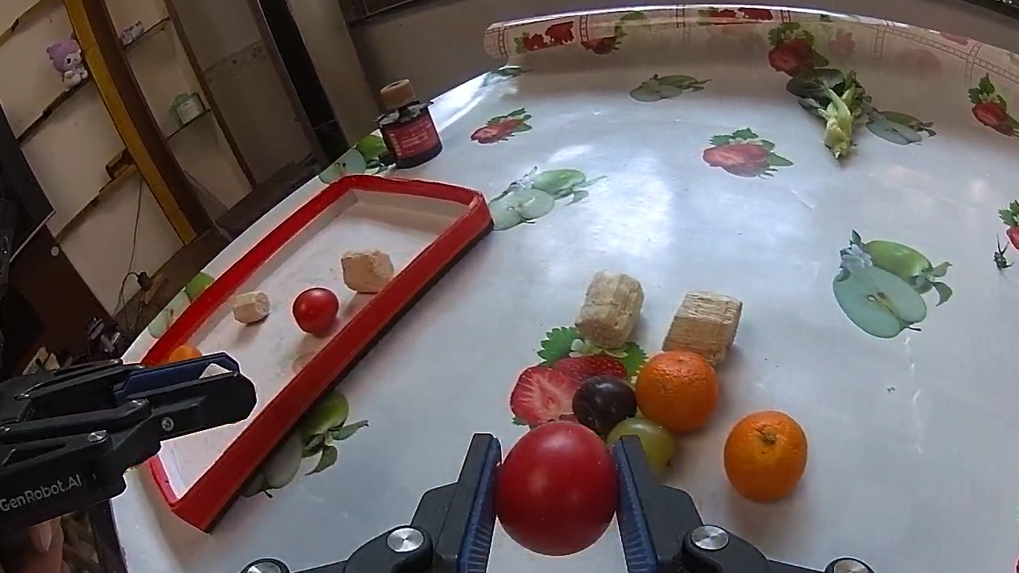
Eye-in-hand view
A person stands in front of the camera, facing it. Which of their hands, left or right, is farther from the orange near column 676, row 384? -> right
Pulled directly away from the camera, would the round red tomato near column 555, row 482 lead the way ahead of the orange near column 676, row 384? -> no
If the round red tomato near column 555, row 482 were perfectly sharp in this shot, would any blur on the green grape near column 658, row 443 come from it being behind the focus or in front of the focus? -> behind the focus
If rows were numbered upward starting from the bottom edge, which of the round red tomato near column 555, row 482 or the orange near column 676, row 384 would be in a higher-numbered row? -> the orange
